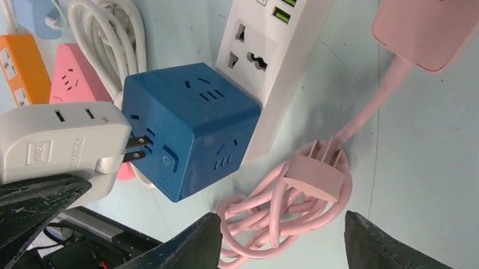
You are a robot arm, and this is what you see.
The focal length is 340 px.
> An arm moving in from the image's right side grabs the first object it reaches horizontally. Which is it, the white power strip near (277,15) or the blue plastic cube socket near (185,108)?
The white power strip.
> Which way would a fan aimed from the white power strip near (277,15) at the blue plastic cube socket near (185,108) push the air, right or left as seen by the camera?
Left.
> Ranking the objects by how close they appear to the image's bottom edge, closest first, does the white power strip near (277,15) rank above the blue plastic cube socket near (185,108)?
No.
